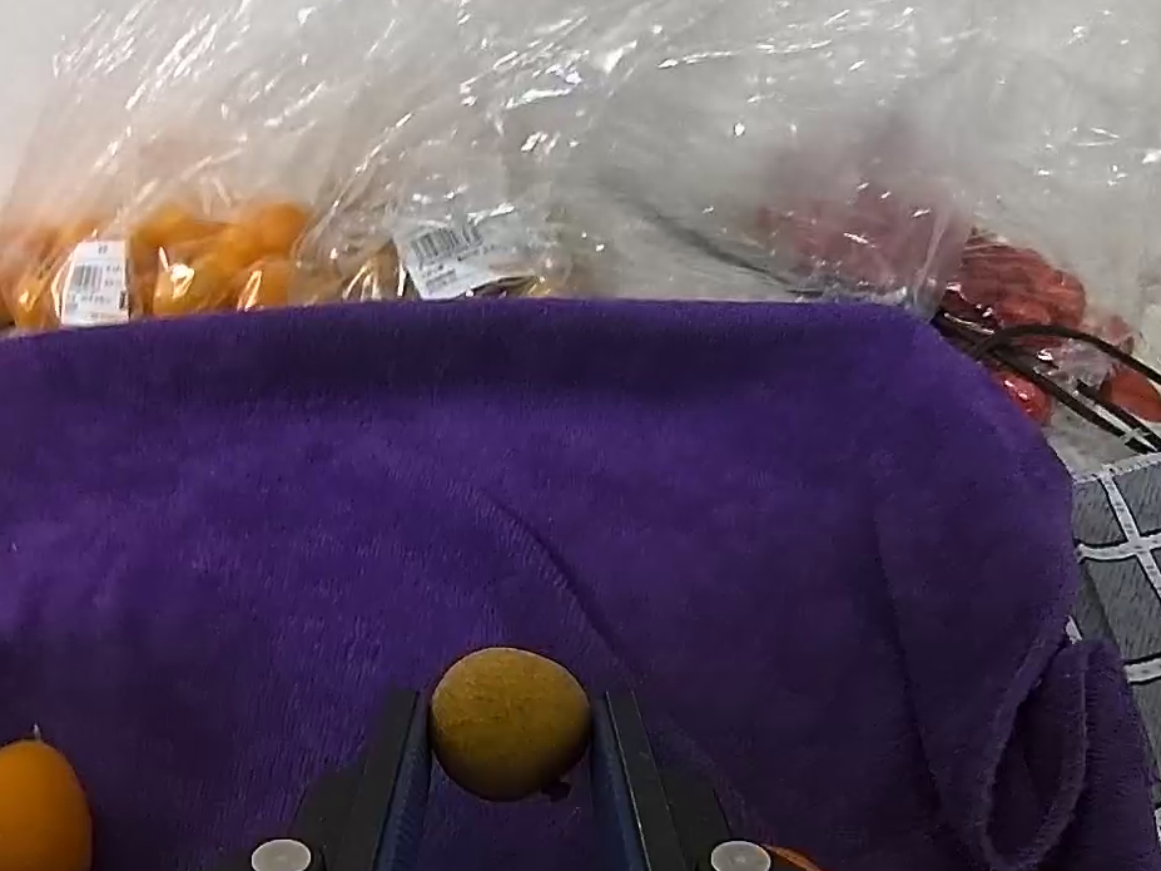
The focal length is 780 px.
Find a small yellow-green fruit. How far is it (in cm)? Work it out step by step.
Position in the image: (512, 718)
Edges: (431, 723), (590, 723)
Size in the image = 590 − 431 = 159 px
Actual size ≈ 2.3 cm
Depth = focal length × actual size ÷ size in the image = 780 × 2.3 ÷ 159 = 11.3 cm
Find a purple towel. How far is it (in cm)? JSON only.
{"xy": [179, 549], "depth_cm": 19.8}
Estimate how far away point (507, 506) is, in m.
0.20
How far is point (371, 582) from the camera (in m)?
0.19
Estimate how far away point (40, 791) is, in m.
0.12
